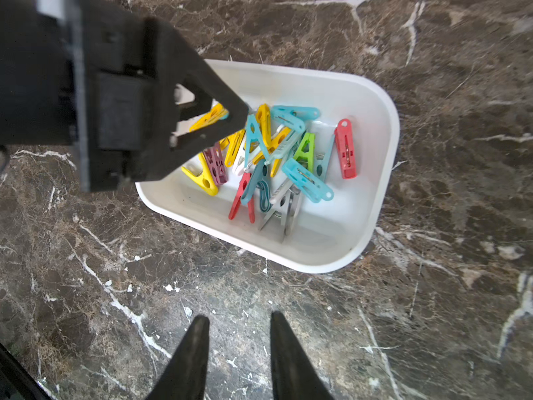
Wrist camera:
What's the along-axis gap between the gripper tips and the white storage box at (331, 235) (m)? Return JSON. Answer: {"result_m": 0.134}
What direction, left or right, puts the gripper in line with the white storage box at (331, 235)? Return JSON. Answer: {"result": "right"}
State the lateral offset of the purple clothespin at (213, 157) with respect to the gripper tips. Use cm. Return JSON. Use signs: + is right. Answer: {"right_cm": -3.2}
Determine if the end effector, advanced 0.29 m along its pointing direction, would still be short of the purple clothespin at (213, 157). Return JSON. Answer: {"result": false}
